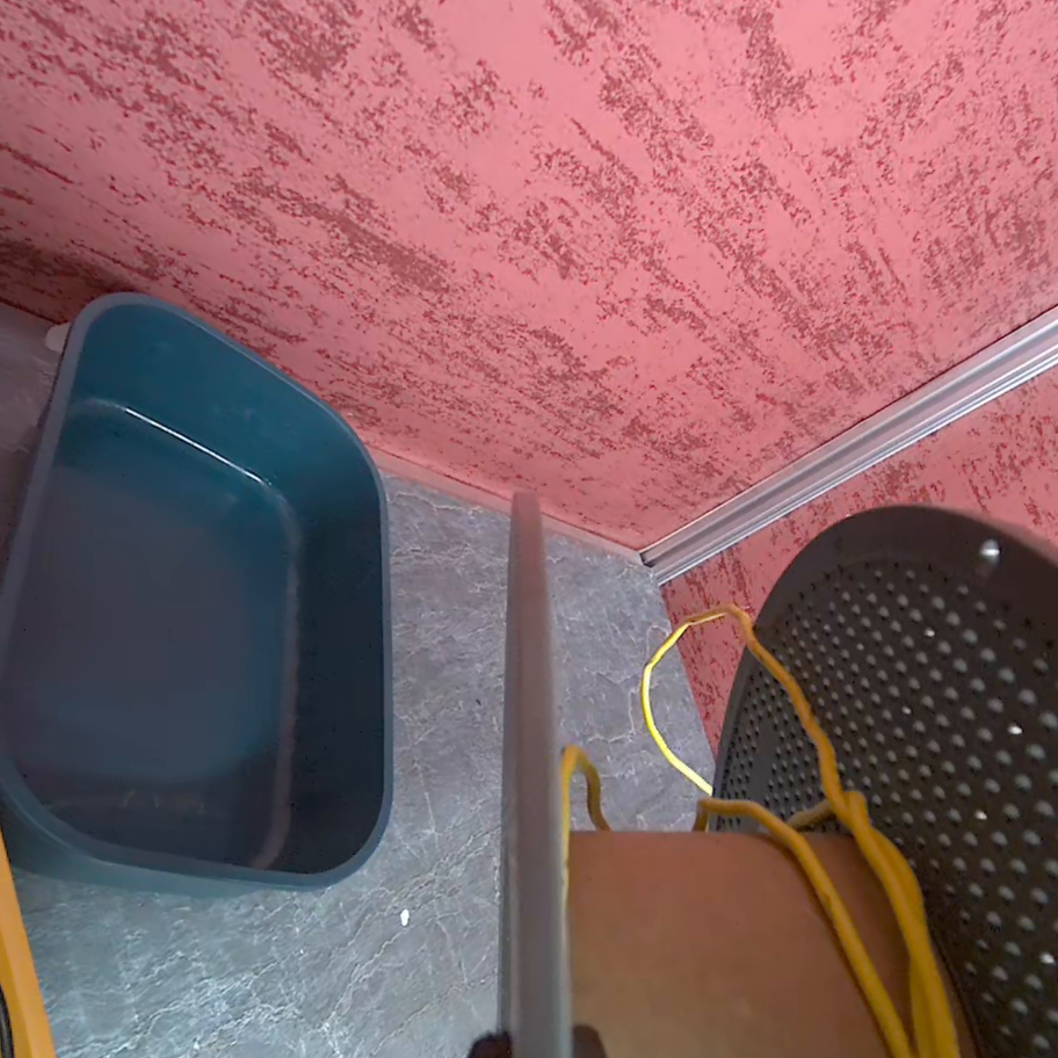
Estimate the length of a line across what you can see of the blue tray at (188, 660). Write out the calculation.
Actual span ~ 24.9 cm
Edge pixels: (183, 312), (183, 889)
Apparent span = 889 - 312 = 577 px
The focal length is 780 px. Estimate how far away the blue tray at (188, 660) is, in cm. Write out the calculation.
Depth = focal length * actual span / apparent span = 780 * 24.9 / 577 = 33.7 cm
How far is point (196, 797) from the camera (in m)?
0.348
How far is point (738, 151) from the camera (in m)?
0.425
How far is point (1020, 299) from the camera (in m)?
0.656
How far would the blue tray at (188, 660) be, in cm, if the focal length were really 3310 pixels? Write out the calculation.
Depth = focal length * actual span / apparent span = 3310 * 24.9 / 577 = 142.8 cm
